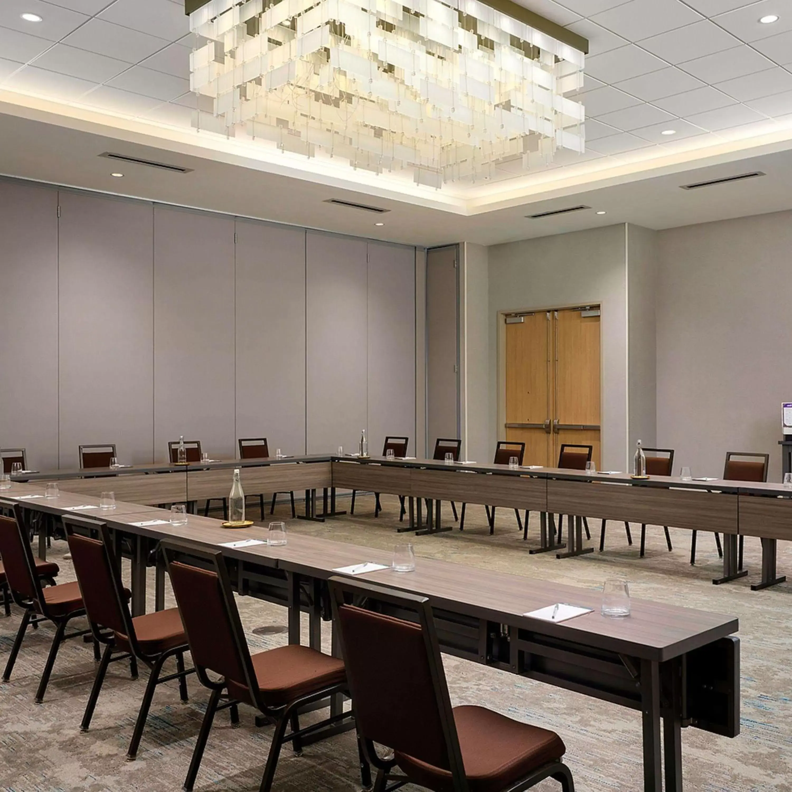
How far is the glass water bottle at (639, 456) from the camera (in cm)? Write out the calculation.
Edge pixels: (640, 440), (640, 478)
Physical size: about 29.2 cm
Size in the image = 478 - 440 = 38 px
Focal length: about 820 px
Depth = focal length * physical size / size in the image = 820 * 29.2 / 38 = 630.1 cm
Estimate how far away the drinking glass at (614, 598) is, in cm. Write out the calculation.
Edge pixels: (615, 579), (615, 617)
Physical size: about 10.9 cm
Size in the image = 617 - 579 = 38 px
Depth = focal length * physical size / size in the image = 820 * 10.9 / 38 = 235.2 cm
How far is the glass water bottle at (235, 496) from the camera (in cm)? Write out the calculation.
Edge pixels: (237, 468), (236, 524)
Physical size: about 27.6 cm
Size in the image = sqrt((237 - 236)^2 + (524 - 468)^2) = 56 px
Depth = focal length * physical size / size in the image = 820 * 27.6 / 56 = 404.1 cm
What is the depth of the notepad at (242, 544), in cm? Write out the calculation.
Edge pixels: (225, 546), (263, 540)
Physical size: about 16.3 cm
Size in the image = sqrt((263 - 225)^2 + (546 - 540)^2) = 38 px
Depth = focal length * physical size / size in the image = 820 * 16.3 / 38 = 351.7 cm
